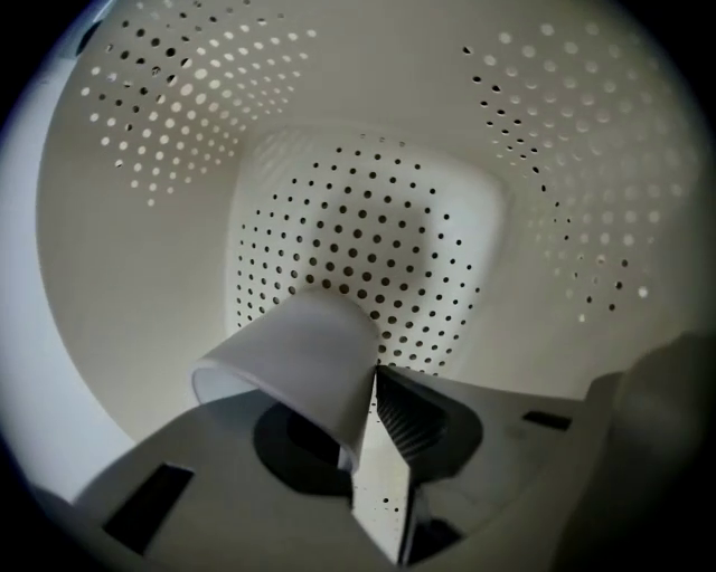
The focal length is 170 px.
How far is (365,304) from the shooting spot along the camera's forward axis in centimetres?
12.6

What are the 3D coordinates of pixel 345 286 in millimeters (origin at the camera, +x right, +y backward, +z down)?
(-11, -125, 1)

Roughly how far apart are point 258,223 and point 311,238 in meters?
0.05

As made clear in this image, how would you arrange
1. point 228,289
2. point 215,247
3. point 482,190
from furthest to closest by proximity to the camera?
1. point 228,289
2. point 215,247
3. point 482,190

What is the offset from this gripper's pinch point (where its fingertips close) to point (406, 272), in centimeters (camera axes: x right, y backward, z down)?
(2.5, -0.6, -6.2)

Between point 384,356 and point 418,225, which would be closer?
point 418,225

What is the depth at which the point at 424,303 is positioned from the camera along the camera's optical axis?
0.12 meters

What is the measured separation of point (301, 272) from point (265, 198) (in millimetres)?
67

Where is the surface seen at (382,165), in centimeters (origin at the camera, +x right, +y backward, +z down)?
(1.5, -10.0, -8.0)

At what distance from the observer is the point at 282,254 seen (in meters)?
0.13

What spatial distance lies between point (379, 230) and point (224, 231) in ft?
0.45

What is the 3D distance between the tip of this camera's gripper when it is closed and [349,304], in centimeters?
4.3

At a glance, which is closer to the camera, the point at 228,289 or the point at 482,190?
the point at 482,190

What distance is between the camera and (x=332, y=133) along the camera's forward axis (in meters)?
0.10

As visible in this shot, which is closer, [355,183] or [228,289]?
[355,183]

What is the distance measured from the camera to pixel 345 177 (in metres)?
0.10

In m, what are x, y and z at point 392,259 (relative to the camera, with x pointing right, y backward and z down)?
(0.023, -0.116, -0.018)

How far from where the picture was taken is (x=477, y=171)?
0.296 ft

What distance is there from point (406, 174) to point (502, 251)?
0.293ft

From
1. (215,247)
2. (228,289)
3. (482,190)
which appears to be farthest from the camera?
(228,289)

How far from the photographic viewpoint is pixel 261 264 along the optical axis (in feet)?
0.42

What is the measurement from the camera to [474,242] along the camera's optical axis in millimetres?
104

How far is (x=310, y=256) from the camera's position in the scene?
0.402 feet

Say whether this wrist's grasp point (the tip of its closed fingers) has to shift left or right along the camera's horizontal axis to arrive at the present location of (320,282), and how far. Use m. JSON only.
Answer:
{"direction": "left", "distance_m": 0.038}

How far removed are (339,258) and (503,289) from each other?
0.13 meters

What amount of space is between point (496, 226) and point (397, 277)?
0.270ft
